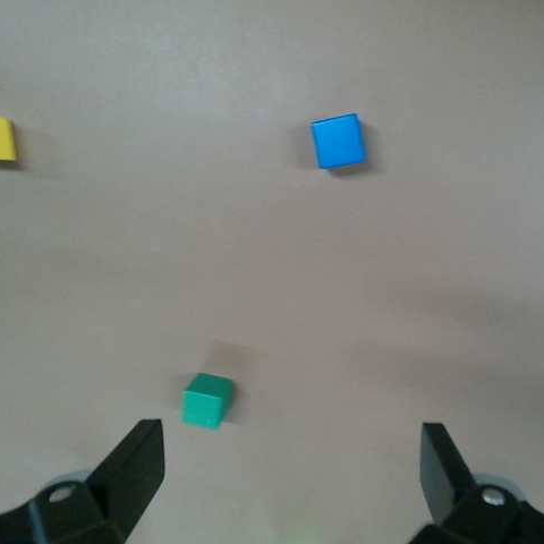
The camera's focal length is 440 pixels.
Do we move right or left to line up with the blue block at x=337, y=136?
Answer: right
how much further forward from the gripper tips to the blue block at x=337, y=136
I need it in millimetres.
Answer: 321
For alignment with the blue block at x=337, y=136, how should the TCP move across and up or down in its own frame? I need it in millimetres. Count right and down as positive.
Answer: 26, -169
